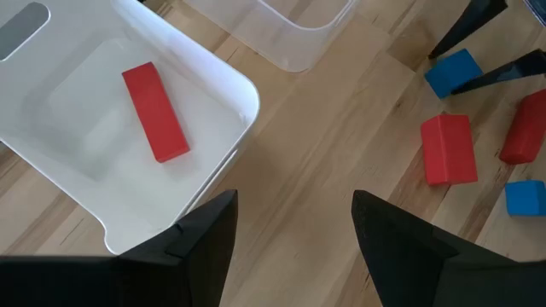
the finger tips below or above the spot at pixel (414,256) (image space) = Above.
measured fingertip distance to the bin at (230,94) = 15 cm.
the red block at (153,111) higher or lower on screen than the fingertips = Higher.
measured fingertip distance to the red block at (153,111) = 19 cm.
